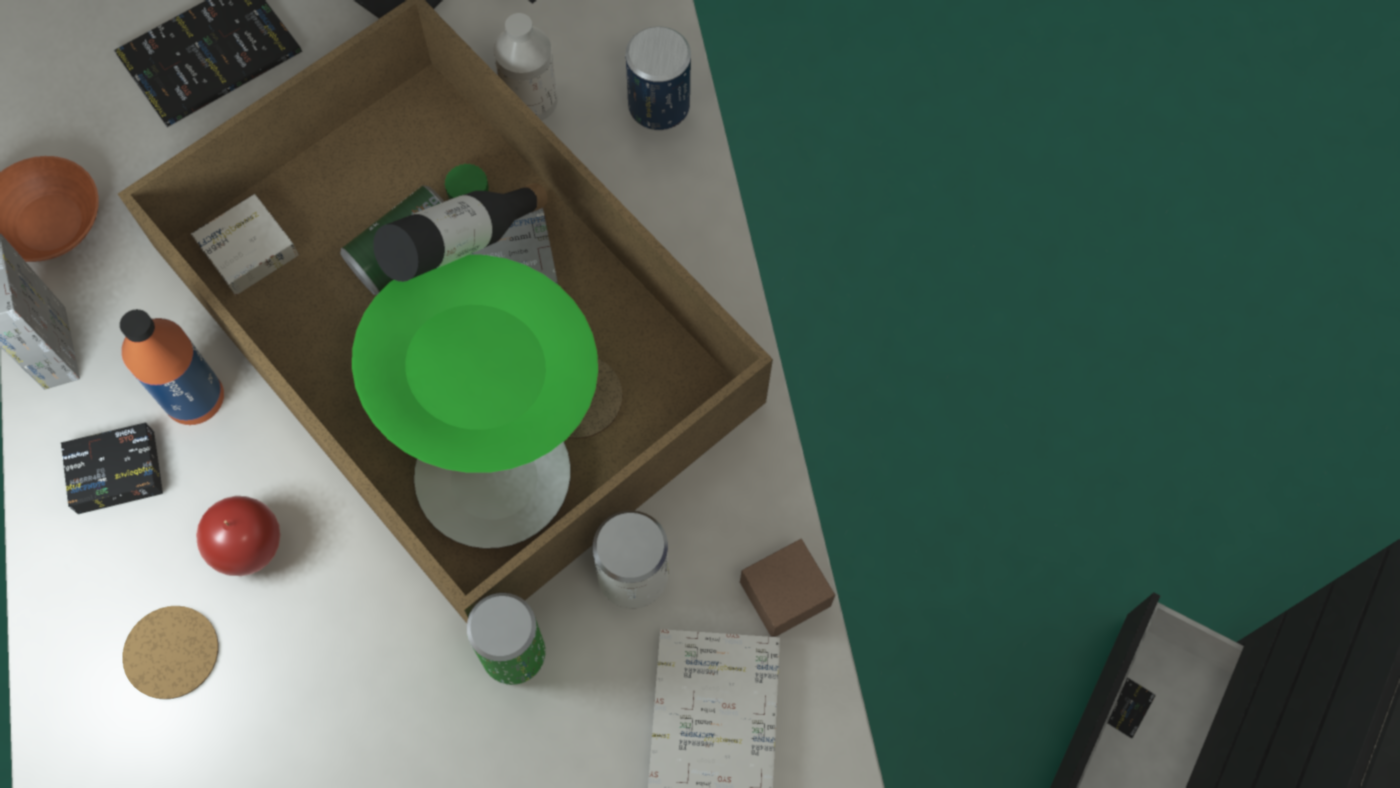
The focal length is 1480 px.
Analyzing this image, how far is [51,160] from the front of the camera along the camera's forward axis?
169.0 centimetres

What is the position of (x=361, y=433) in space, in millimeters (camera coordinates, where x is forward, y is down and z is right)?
(1606, 43, -367)

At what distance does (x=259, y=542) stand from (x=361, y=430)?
0.574ft

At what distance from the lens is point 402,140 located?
1.75 m

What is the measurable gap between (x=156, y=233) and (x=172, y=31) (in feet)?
1.18

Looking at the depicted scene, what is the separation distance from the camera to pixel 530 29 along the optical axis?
5.364 feet

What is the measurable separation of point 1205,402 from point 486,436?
1608mm

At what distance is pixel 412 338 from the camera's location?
1539 millimetres

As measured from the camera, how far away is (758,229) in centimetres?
277.2

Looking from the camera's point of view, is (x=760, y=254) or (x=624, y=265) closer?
(x=624, y=265)

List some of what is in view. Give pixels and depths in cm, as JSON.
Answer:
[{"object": "bowl", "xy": [46, 206], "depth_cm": 170.4}, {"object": "cap", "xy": [465, 180], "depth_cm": 171.0}]

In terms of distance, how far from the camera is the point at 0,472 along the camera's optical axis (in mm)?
2566

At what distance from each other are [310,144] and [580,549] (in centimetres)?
59.5

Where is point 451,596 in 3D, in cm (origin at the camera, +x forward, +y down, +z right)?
(143.5, 19.6, -24.1)

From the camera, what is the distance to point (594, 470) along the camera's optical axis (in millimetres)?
1595

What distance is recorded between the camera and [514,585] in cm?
147.4

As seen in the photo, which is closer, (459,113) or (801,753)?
(801,753)
